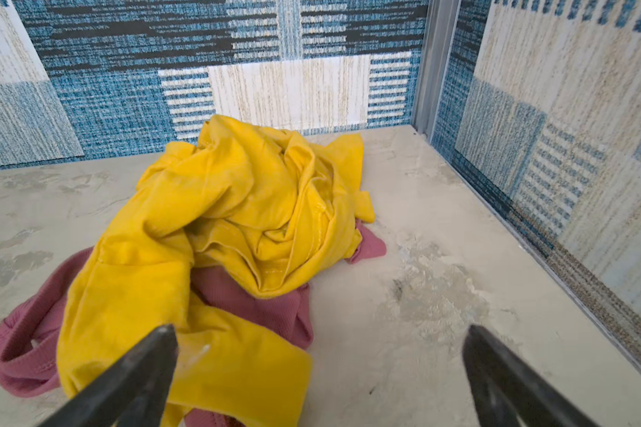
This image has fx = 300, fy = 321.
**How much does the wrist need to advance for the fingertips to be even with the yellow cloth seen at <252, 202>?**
About 10.2 centimetres.

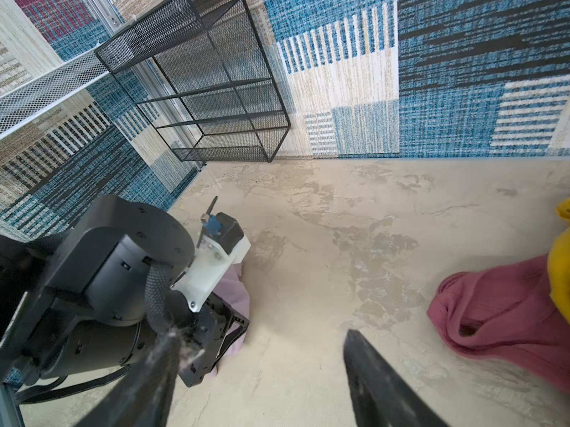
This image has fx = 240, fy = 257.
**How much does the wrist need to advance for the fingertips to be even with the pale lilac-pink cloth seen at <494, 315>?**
About 11.7 centimetres.

